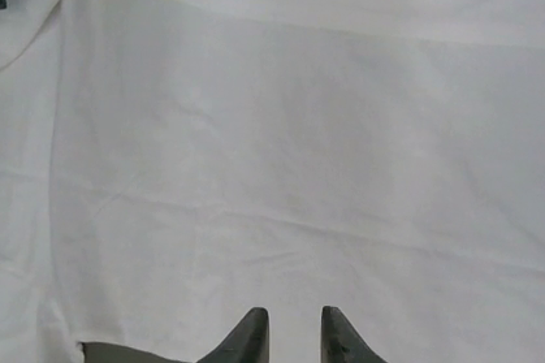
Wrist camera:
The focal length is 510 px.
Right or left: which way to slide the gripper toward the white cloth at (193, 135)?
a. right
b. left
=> b. left
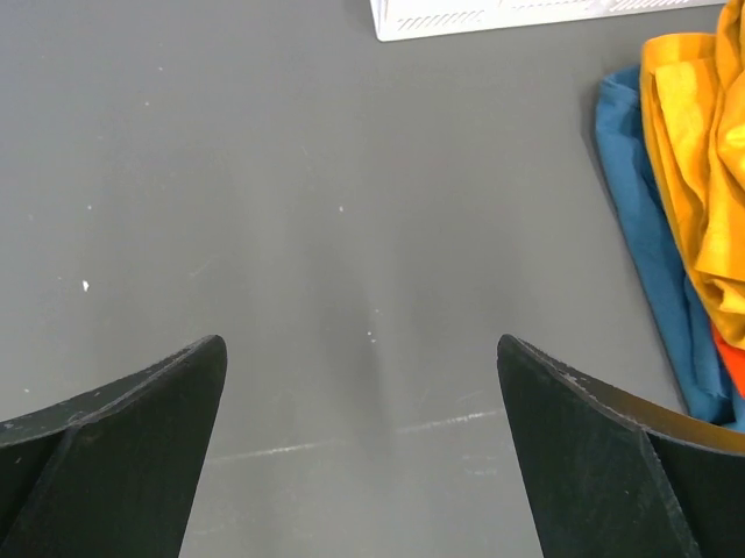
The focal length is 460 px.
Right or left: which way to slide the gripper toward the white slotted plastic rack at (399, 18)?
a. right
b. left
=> a. right
